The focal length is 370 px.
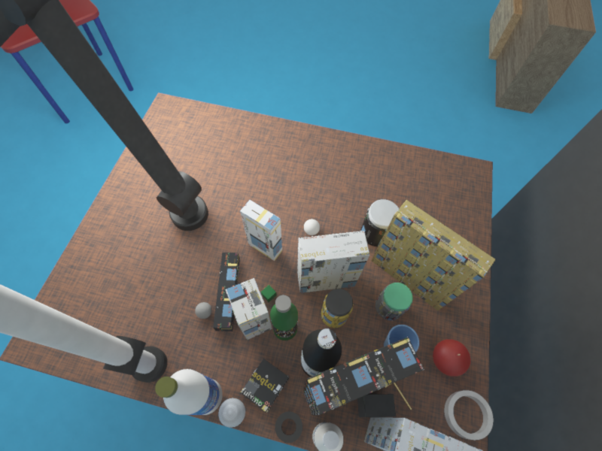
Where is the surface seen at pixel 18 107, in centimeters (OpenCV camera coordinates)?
(-154.5, -64.4, 203.0)

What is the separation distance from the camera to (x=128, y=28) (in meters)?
2.350

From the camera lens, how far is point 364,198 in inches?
43.13

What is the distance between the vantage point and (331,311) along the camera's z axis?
0.815 meters

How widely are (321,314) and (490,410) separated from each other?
42.4 centimetres

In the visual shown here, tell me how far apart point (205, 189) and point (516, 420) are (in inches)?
41.88

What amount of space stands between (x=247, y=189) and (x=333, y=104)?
1194 millimetres

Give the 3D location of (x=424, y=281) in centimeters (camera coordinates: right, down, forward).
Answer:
(29.5, 13.3, 88.4)

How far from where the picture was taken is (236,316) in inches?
30.11

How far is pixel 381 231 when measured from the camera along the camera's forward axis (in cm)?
93.4

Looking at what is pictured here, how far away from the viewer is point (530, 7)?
75.53 inches

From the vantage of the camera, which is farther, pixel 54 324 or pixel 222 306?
pixel 222 306

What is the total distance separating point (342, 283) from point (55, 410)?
1.218 m

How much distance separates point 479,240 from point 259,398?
0.717 metres

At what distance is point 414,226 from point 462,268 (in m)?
0.126

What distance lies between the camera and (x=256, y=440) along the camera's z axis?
1331 mm

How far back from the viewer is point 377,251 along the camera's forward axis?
0.941 m

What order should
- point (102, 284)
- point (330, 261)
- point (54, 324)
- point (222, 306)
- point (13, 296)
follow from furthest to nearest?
point (102, 284) > point (222, 306) > point (330, 261) > point (54, 324) > point (13, 296)

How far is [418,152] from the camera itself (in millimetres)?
1176

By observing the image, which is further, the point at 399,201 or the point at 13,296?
the point at 399,201

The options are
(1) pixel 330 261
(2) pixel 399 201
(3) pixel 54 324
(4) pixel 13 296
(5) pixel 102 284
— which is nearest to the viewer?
(4) pixel 13 296

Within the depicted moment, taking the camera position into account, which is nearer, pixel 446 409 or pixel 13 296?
pixel 13 296

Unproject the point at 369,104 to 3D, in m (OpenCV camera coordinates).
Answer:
(0.388, -0.685, 2.093)
